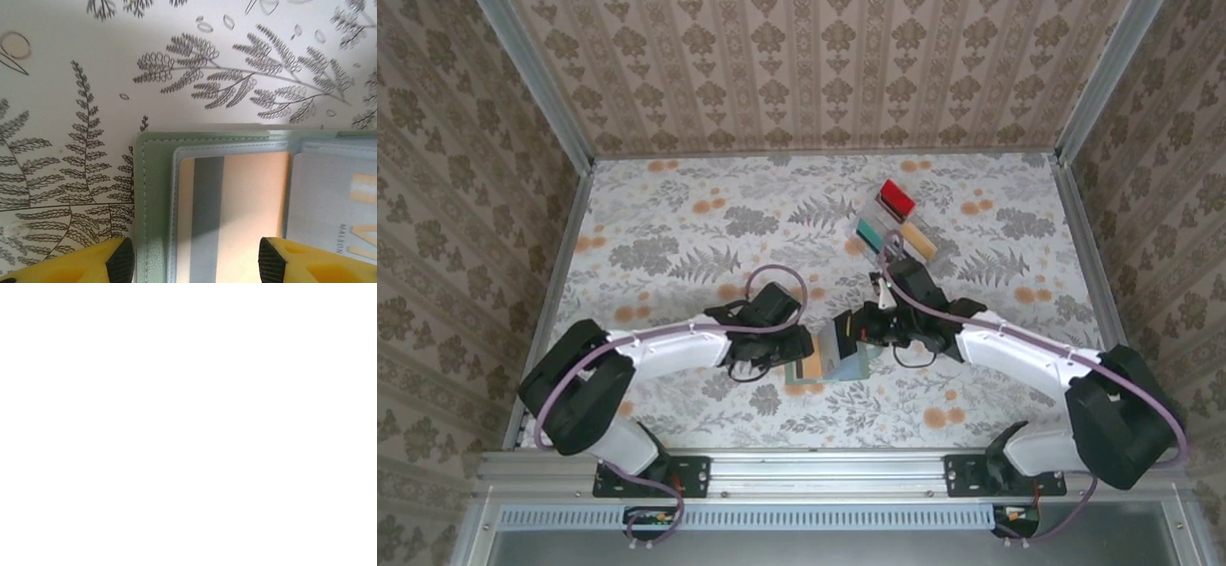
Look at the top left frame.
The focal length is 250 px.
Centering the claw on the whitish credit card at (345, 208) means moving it 64 millimeters to the right and 6 millimeters up.
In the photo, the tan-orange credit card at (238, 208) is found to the right of the gripper.
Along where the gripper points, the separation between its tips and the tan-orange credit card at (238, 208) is 21 millimeters.
